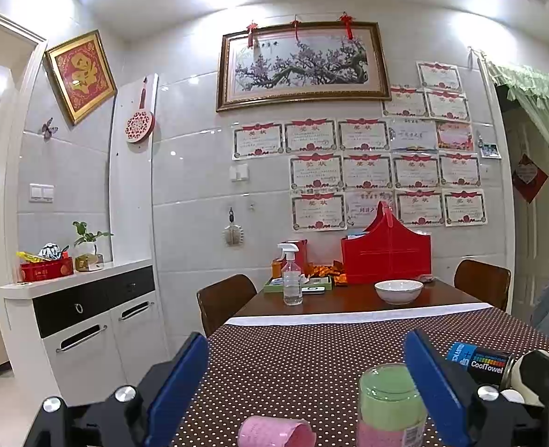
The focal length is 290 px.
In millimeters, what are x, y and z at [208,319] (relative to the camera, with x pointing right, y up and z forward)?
(-228, -314, 909)

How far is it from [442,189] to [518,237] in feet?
4.58

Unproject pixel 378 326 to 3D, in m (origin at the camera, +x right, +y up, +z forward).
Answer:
(0.270, -0.267, 0.681)

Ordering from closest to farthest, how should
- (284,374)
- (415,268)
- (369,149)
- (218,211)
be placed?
1. (284,374)
2. (415,268)
3. (369,149)
4. (218,211)

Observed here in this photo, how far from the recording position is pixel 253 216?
154.9 centimetres

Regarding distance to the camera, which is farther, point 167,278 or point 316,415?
point 167,278

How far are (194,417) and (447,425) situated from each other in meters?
0.42

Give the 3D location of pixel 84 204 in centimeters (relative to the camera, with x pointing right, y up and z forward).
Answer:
(-114.2, 14.9, 145.0)

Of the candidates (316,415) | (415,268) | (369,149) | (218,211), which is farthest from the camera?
(218,211)

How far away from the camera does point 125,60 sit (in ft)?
5.66

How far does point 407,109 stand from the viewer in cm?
141.6

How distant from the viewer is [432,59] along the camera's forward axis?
1.38 meters

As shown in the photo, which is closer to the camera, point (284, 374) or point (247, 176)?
point (284, 374)

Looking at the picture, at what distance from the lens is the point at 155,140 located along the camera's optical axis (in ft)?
5.43

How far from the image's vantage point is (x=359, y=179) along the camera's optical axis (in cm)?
146.0

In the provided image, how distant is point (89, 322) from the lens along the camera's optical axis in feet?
3.35

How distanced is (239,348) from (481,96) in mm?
1901

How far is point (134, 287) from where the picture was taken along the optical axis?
4.618ft

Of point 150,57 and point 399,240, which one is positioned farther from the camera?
point 150,57

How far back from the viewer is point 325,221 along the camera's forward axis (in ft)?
4.87

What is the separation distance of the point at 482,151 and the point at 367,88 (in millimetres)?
775

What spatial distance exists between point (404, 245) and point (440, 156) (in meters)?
0.61

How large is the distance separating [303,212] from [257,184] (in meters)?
0.29
